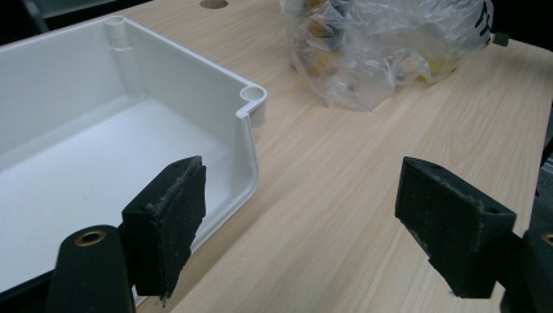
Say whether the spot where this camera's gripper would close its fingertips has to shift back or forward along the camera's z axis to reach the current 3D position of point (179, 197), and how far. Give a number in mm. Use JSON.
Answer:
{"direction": "back", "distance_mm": 38}

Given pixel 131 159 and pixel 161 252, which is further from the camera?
pixel 131 159

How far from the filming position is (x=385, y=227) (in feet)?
0.736

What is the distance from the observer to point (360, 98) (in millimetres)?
314

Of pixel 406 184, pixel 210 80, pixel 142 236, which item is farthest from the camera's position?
pixel 210 80

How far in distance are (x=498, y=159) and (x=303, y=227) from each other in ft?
0.717

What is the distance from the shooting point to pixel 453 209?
0.242 ft

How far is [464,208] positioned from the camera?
0.229ft

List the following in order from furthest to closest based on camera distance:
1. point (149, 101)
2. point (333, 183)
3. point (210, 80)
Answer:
point (149, 101), point (333, 183), point (210, 80)

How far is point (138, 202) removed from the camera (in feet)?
0.226

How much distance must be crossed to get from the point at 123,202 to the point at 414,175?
0.707 ft

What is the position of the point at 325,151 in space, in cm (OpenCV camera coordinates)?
(4.7, -0.5, 27.4)

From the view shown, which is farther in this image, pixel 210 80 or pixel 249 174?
pixel 210 80

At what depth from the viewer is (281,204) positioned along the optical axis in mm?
233

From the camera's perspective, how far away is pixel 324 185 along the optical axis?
0.812 ft

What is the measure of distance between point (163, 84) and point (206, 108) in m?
0.062

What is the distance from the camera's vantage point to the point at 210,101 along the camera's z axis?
24.3cm

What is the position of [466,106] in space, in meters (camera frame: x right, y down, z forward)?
(0.229, -0.061, 0.339)

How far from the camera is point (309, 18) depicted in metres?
0.292

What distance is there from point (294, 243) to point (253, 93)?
0.114 metres

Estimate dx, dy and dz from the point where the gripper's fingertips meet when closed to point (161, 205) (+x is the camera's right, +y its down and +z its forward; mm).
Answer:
(-38, 4, -45)

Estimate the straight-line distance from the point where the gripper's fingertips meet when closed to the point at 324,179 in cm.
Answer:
14.3

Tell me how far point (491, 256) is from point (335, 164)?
19.7cm

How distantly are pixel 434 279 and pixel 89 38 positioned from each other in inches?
13.77

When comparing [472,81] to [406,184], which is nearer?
[406,184]

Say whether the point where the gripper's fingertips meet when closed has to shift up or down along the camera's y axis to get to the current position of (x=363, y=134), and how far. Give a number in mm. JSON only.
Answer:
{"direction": "up", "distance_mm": 30}

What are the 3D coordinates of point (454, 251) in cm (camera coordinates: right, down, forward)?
(4.7, 2.5, 7.4)
